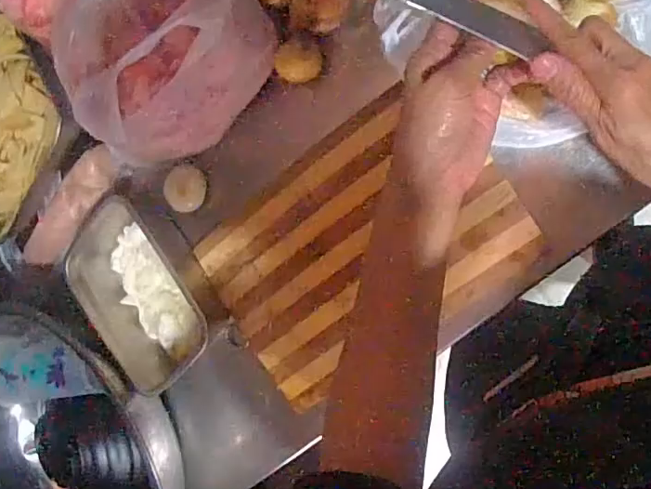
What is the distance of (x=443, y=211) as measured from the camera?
1.138 ft

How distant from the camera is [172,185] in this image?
600 mm

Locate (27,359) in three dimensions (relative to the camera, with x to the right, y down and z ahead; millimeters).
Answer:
(-370, 119, 613)

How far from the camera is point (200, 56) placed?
1.444ft

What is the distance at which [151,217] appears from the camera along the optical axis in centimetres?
61.5

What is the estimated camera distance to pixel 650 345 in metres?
0.469

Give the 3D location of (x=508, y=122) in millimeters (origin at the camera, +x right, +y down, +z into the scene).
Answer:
(150, -106, 460)

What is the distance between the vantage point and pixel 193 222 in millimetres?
599

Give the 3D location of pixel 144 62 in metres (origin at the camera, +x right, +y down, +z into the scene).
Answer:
(-0.148, -0.142, 0.418)

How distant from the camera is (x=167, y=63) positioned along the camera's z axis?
0.429m

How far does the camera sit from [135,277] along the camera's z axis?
0.623m

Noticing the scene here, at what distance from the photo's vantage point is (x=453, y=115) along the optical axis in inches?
12.81
